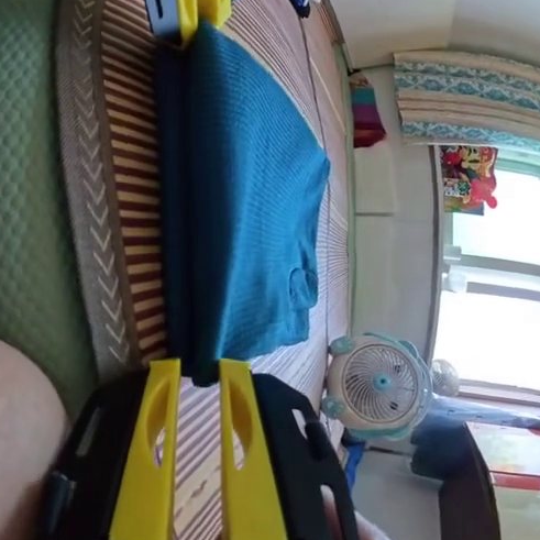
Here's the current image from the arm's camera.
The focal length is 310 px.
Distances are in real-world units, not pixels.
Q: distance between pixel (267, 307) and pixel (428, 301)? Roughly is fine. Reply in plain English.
approx 1.9 m

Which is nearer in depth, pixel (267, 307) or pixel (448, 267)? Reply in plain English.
Pixel (267, 307) is closest.

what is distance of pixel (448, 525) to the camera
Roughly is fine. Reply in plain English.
Depth: 1.2 m.

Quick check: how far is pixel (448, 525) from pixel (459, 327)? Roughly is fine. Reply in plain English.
It comes to 1.3 m.

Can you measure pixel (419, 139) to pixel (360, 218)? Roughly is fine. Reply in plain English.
About 0.6 m, straight-line.

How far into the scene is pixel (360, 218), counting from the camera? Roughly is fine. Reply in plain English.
Estimated at 1.9 m.

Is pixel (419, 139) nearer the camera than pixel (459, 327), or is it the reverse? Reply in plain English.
The closer one is pixel (419, 139).

